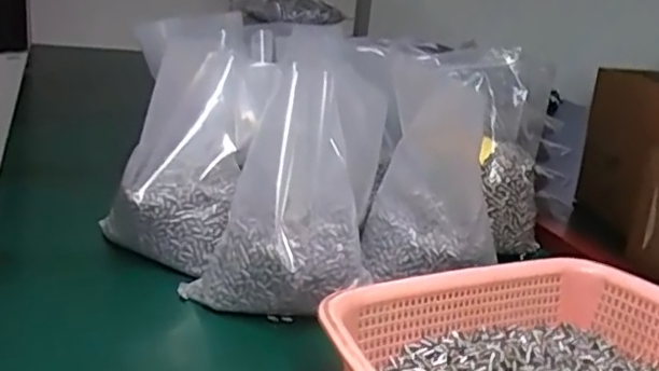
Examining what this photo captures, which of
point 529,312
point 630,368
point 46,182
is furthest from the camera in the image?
point 46,182

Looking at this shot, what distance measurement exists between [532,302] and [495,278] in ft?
0.168

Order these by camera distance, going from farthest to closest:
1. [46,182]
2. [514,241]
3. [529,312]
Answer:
[46,182]
[514,241]
[529,312]

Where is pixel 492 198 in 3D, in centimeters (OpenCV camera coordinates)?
(17.0, 1.4, 68.8)

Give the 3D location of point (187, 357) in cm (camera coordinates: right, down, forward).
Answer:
(-13.7, 16.6, 64.0)

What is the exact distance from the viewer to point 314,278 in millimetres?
529

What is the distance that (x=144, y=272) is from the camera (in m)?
0.652

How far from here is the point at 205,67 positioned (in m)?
0.587

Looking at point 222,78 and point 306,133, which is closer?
point 306,133

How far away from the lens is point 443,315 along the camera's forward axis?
1.711ft

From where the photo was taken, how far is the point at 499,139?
0.716 metres

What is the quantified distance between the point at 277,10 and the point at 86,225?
2.235 feet

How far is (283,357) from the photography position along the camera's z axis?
22.19 inches

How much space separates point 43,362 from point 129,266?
146 mm

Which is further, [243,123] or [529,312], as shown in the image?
[243,123]

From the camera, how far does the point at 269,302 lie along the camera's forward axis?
0.546 meters

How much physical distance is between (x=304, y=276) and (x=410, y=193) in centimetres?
16.7

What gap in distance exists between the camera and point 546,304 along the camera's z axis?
571mm

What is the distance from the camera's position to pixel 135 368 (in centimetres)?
66.1

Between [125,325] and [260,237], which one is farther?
[125,325]

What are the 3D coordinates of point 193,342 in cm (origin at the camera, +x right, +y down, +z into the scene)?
(-13.0, 15.0, 63.4)

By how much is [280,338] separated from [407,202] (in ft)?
0.588

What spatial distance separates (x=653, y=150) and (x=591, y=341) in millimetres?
268
